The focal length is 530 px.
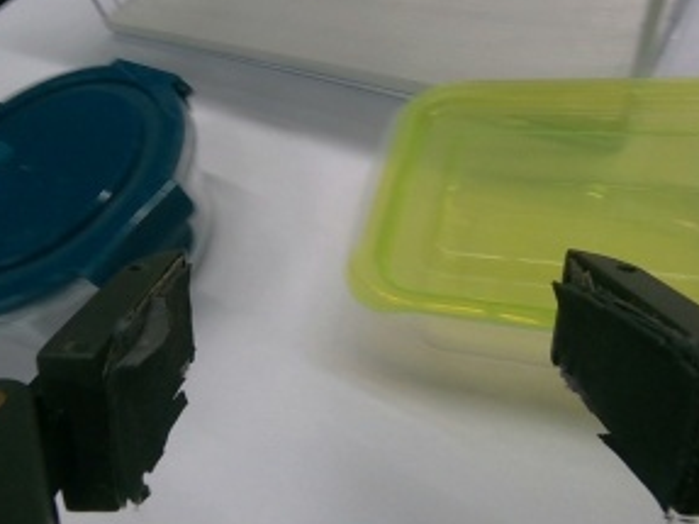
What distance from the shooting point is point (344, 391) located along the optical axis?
213mm

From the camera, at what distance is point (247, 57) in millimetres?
353

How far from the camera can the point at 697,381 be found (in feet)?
0.224

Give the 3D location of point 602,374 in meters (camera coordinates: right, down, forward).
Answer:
(0.040, 0.018, 0.086)

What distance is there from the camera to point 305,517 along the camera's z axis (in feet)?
0.621

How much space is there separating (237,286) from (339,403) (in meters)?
0.079

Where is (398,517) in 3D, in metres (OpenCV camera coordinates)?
(0.016, 0.088, 0.183)

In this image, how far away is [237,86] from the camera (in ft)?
1.137

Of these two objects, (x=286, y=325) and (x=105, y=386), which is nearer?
(x=105, y=386)

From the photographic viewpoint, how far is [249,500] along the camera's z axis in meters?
0.196

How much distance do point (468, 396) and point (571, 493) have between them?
45mm

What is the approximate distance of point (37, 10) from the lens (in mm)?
487

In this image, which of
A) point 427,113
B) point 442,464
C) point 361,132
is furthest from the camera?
point 361,132

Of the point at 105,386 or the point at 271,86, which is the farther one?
the point at 271,86

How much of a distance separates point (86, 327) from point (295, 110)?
0.268 meters

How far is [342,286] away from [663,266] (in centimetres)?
13.1

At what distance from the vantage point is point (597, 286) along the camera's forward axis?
0.089m

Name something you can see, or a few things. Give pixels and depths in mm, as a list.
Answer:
- yellow-green container [617, 218]: 230 mm
